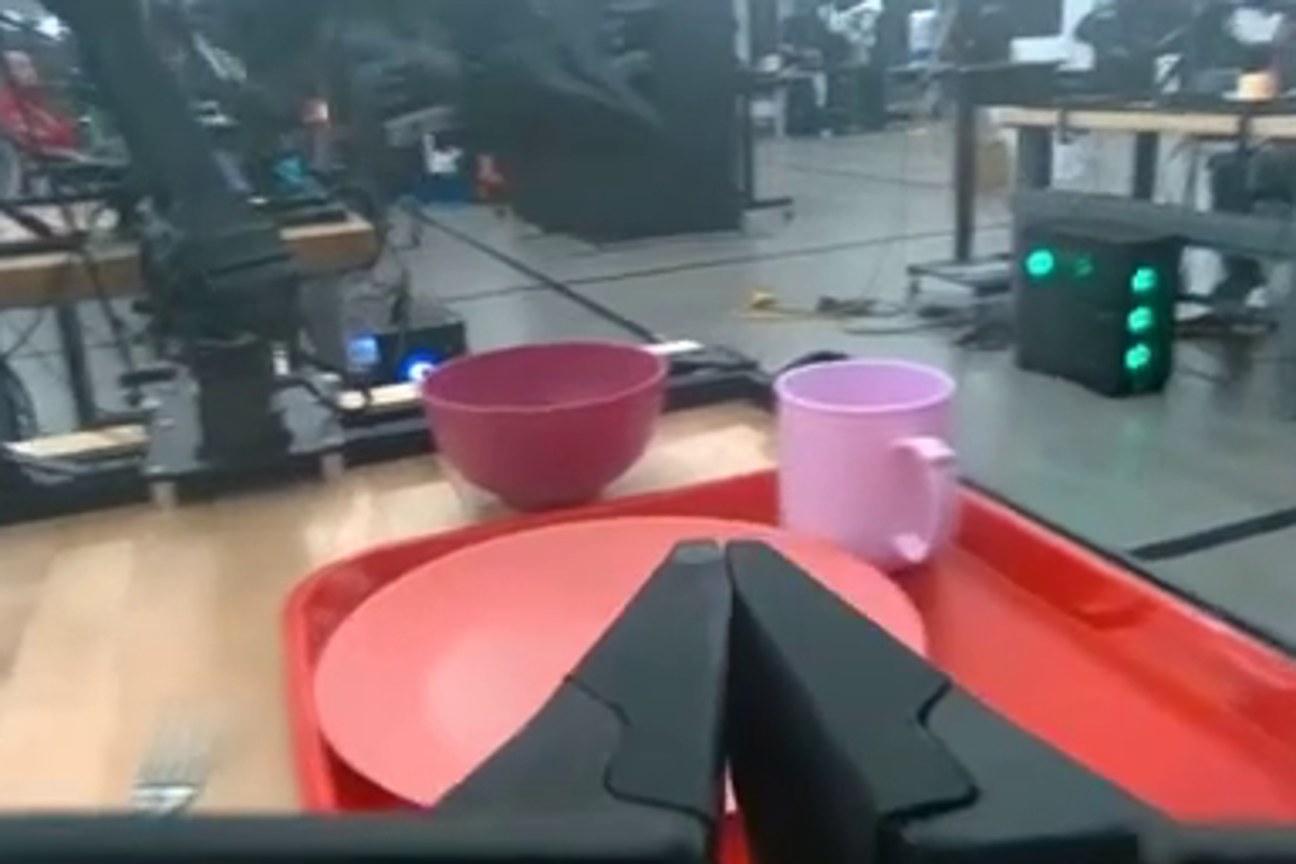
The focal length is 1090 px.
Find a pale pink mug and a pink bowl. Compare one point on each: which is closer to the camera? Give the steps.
Pale pink mug: pixel (882, 416), depth ≈ 50.5 cm
Pink bowl: pixel (545, 420), depth ≈ 61.8 cm
Depths: 50.5 < 61.8
Closer: pale pink mug
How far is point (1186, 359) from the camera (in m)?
3.868
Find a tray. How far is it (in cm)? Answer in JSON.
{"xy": [1169, 700], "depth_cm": 42.0}
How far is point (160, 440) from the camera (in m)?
0.744
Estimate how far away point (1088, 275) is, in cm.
359.5
